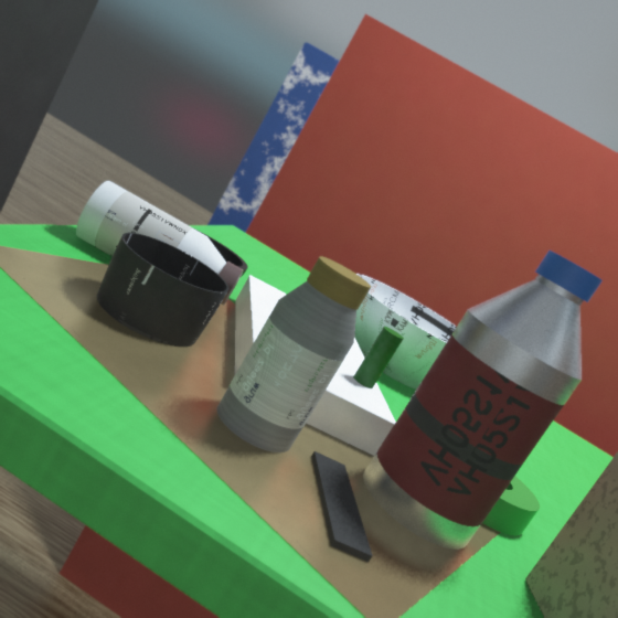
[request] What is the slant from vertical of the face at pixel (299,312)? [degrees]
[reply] 26
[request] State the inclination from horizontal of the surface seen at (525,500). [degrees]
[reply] 0
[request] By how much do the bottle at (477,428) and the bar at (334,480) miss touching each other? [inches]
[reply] 0.5
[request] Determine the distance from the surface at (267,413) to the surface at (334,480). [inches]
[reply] 1.9
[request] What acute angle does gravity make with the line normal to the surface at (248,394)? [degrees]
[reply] 90
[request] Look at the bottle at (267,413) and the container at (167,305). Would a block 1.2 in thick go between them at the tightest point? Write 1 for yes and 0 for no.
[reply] 1
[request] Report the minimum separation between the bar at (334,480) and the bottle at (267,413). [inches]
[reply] 0.5
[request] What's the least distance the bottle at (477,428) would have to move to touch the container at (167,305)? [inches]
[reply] 4.9
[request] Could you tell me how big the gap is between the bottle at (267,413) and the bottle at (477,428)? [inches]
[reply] 1.8
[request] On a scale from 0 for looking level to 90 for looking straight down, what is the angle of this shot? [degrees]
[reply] 12
